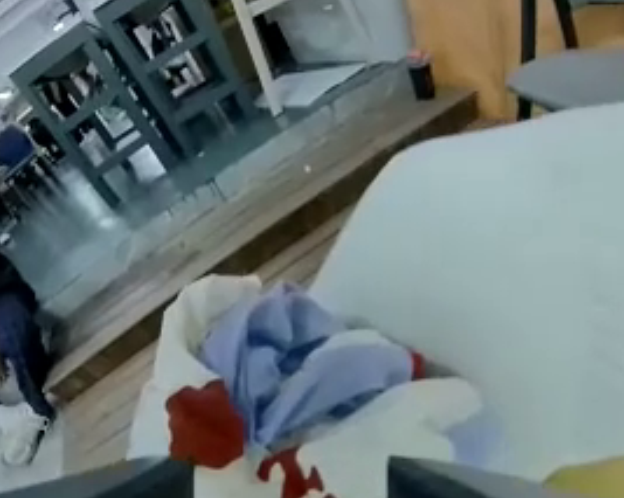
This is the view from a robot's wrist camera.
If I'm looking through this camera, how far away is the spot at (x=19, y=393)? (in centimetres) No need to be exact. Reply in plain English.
The spot at (x=19, y=393) lies at roughly 79 cm from the camera.
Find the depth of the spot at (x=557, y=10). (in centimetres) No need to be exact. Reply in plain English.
The spot at (x=557, y=10) appears at a camera distance of 55 cm.
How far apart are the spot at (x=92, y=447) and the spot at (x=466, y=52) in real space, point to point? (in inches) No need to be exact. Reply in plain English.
The distance from the spot at (x=92, y=447) to the spot at (x=466, y=52) is 59 in.
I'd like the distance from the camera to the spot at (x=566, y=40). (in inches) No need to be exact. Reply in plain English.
The spot at (x=566, y=40) appears at a camera distance of 23 in.
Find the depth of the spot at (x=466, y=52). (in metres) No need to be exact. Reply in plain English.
Along the camera's viewing axis, the spot at (x=466, y=52) is 0.97 m out.
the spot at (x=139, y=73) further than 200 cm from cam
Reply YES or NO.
NO
